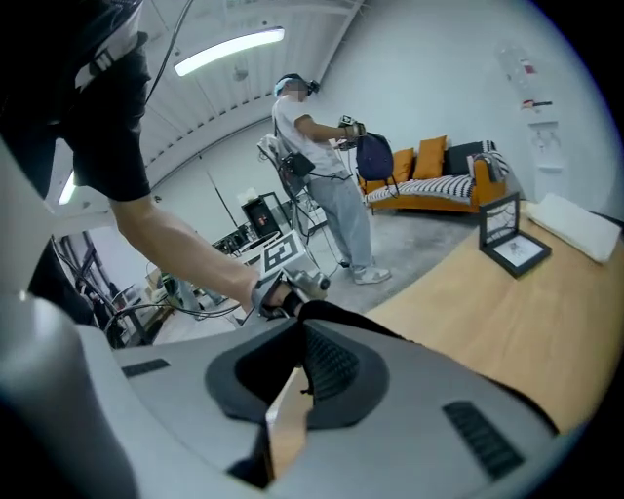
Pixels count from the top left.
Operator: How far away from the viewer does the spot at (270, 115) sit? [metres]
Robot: 2.25
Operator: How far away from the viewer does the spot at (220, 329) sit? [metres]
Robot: 1.30
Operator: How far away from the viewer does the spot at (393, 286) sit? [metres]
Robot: 0.85
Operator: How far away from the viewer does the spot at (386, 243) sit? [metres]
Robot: 1.33
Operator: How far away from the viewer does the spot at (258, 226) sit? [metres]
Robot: 2.39
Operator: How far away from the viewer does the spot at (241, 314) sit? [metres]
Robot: 1.43
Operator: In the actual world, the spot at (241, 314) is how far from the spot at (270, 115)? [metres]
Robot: 3.39
